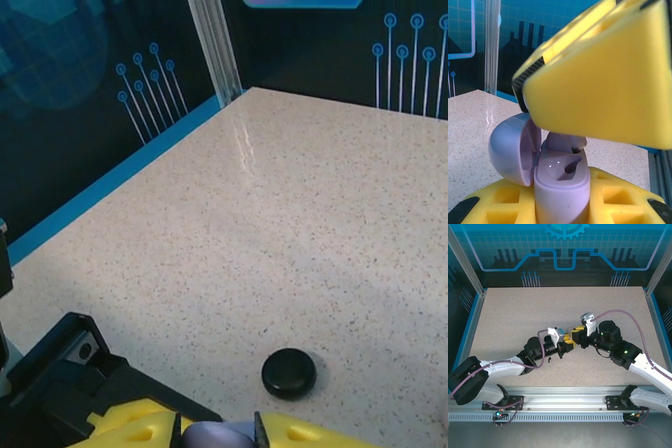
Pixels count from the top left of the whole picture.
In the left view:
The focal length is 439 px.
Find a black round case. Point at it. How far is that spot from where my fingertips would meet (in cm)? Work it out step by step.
Where the fingertips would meet: pixel (219, 435), depth ≈ 9.3 cm
Black round case: pixel (289, 372), depth ≈ 38.6 cm
Forward = object depth − fingertip depth = 38.6 − 9.3 = 29.3 cm
Right of the fingertips ≈ 6.7 cm
Down from the fingertips ≈ 5.4 cm
Straight-line distance = √(forward² + right² + down²) = √(29.3² + 6.7² + 5.4²) = 30.5 cm
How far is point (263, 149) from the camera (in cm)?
67.7
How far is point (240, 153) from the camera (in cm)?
68.5
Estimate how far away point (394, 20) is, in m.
0.56
